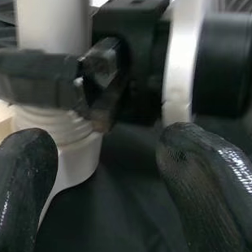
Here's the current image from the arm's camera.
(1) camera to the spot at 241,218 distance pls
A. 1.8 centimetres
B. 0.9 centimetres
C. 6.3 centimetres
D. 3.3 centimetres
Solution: C. 6.3 centimetres
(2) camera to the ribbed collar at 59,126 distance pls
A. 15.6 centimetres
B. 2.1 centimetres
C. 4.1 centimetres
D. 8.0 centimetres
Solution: A. 15.6 centimetres
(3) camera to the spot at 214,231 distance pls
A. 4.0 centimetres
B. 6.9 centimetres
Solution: B. 6.9 centimetres
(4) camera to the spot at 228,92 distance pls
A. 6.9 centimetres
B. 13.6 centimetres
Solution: B. 13.6 centimetres
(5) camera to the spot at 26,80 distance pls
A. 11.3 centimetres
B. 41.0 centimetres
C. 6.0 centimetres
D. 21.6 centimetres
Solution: A. 11.3 centimetres
